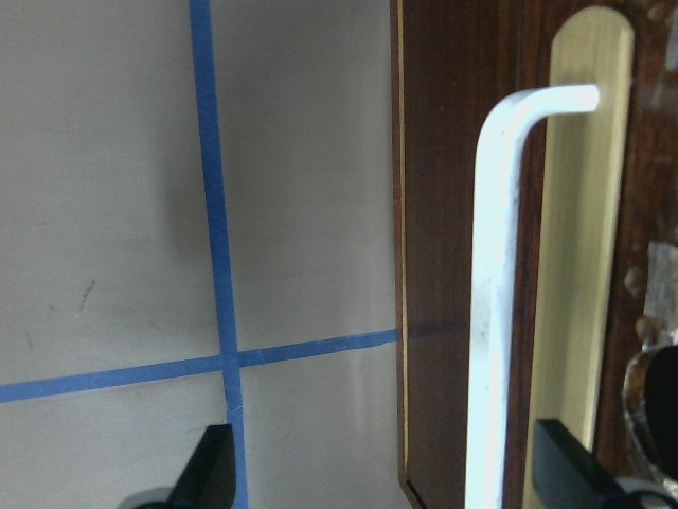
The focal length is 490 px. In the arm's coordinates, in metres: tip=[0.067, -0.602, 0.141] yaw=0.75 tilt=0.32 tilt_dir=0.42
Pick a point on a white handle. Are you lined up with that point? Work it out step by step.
White handle: pixel (506, 126)
Going straight down, the gripper lands at: (291, 302)
Offset right in the picture ≈ 0.032 m
Offset up in the picture ≈ 0.096 m
Picture right, in the arm's axes = (cos(yaw), sin(yaw)) = (cos(0.75), sin(0.75)) = (0.732, 0.682)
Picture up, in the arm's axes = (-sin(yaw), cos(yaw)) = (-0.682, 0.732)
Move = offset right × picture right + offset up × picture up = 0.032 × (0.732, 0.682) + 0.096 × (-0.682, 0.732) = (-0.042, 0.092) m
New position = tip + move = (0.067, -0.602) + (-0.042, 0.092) = (0.025, -0.510) m
Distance to move = √((-0.042)² + 0.092²) = 0.101 m
Lined up (within 0.02 m)? 0.101 ≥ 0.02, so no
